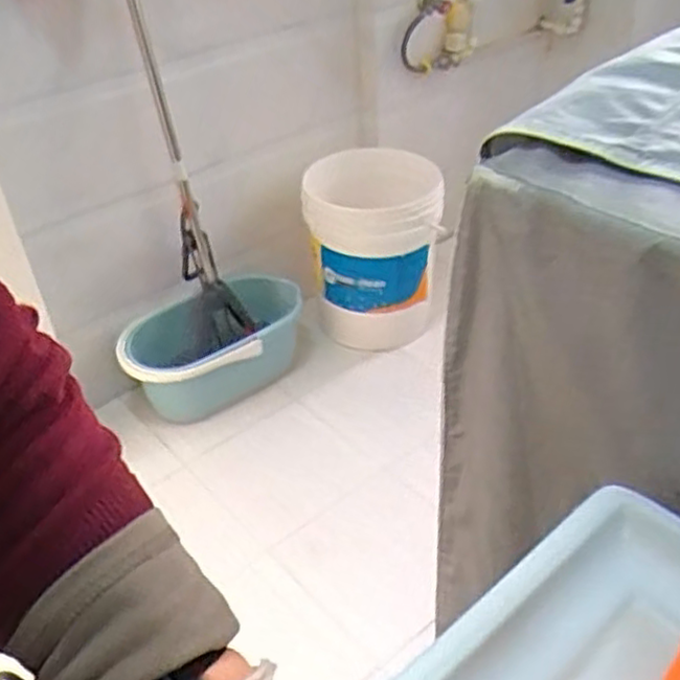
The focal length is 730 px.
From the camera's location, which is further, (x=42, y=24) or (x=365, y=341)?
(x=365, y=341)

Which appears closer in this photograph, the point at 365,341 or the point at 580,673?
the point at 580,673

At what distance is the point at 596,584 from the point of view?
416 millimetres

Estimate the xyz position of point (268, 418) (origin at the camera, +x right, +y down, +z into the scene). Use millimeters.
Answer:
(-165, 181, 1688)

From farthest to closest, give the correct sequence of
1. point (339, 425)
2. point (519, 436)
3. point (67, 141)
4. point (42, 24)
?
point (339, 425), point (67, 141), point (42, 24), point (519, 436)

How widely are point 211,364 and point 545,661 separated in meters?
1.212

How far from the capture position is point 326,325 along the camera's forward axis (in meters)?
1.844

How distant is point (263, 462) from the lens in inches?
63.38

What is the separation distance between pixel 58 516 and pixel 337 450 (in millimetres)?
1294

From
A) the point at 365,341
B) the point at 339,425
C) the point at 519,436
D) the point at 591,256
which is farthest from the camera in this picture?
the point at 365,341

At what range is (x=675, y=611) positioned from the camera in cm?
40.6

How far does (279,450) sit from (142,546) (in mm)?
1314

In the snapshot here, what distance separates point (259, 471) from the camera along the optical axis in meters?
1.591

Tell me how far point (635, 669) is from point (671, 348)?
184 millimetres

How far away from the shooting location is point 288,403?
5.558 feet

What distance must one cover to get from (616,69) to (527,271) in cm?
24.0

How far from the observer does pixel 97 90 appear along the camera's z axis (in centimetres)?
140.6

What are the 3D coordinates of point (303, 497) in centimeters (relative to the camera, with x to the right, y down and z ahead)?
(-7.4, 32.4, 151.0)

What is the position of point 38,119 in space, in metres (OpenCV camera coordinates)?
(-0.585, -0.427, 1.429)

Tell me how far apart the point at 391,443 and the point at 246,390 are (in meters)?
0.442

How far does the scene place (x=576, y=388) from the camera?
519 millimetres

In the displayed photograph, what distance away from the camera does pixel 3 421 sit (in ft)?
0.969

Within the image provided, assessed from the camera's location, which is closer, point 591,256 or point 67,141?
point 591,256
